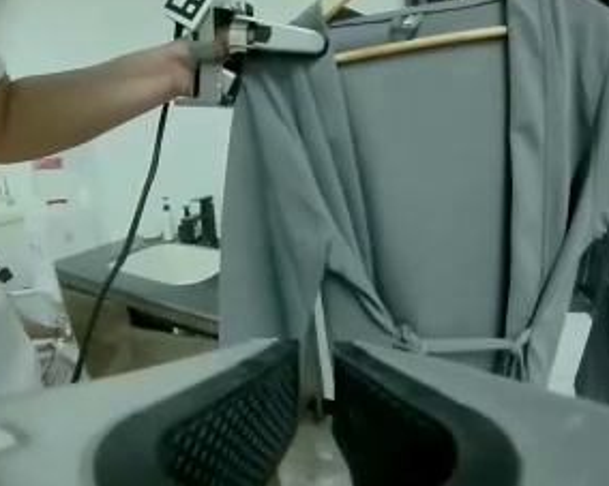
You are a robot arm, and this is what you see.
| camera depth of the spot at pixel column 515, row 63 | 26 cm |
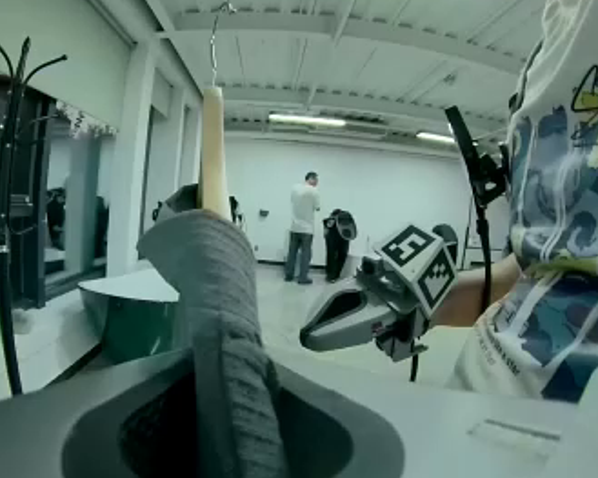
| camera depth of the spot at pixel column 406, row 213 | 533 cm |
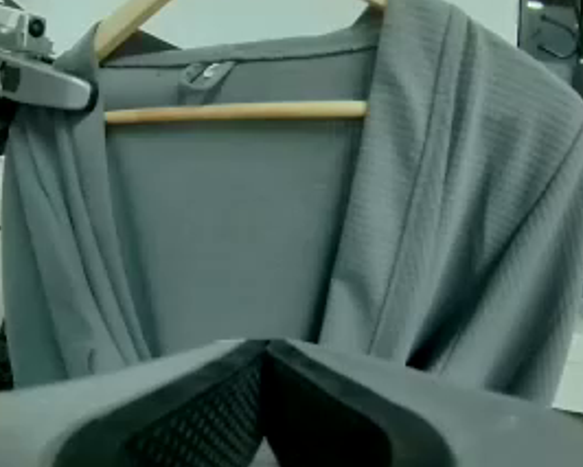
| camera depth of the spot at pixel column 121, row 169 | 23 cm |
